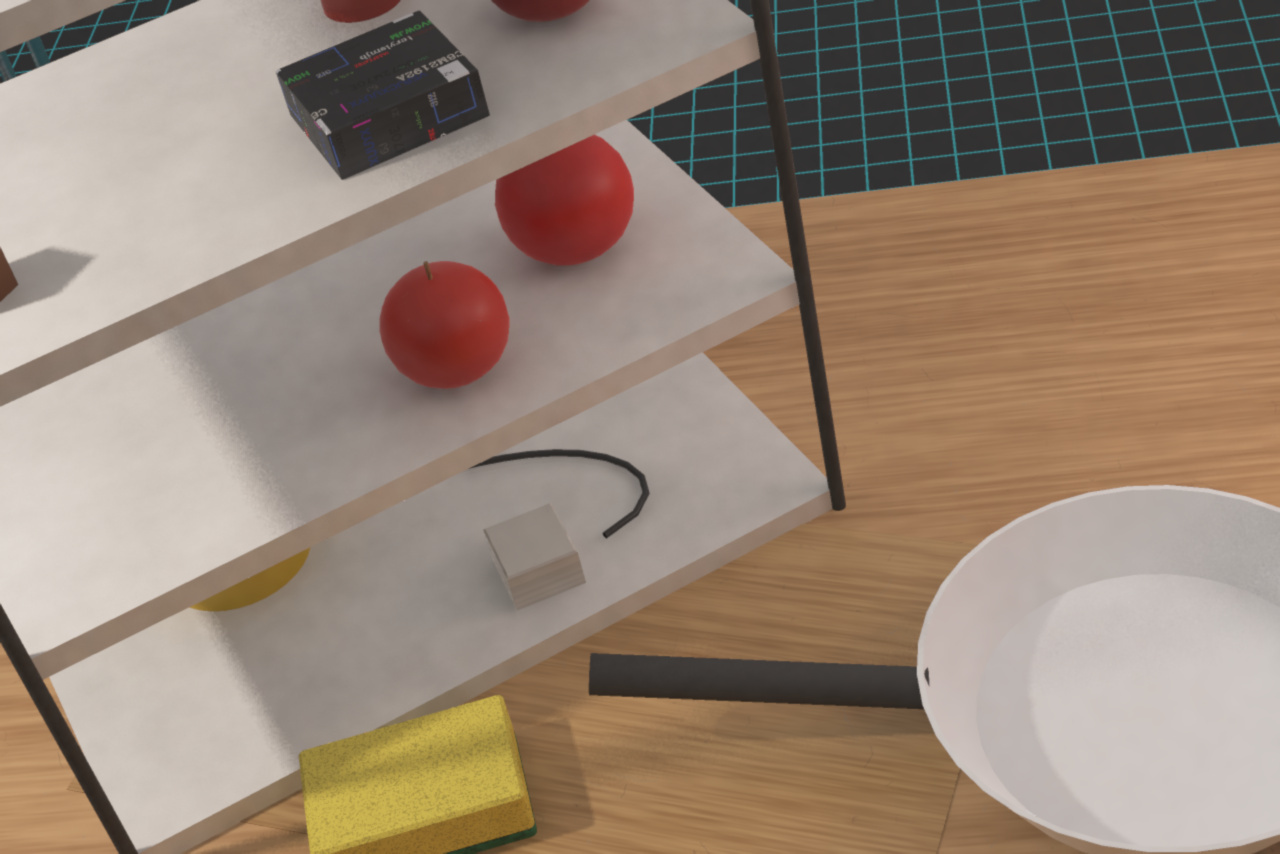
The box at x=382, y=94 is at a depth of 0.979 m.
The 3D distance between the box at x=382, y=94 and the block at x=534, y=556 comes to 0.310 m.
From where the picture was taken, the sponge at x=420, y=786 is about 1.082 m away.
distance from the sponge at x=420, y=786 to point x=805, y=310 is roughly 0.322 m
The camera is separated from point x=656, y=642 by 1.174 m.
The actual distance between point x=656, y=642 and point x=846, y=173 is close to 1.717 m.
Between point x=846, y=173 and point x=1254, y=385, the lens is nearest to point x=1254, y=385.
Measured from the camera, the block at x=534, y=556 is 1.181 m away.
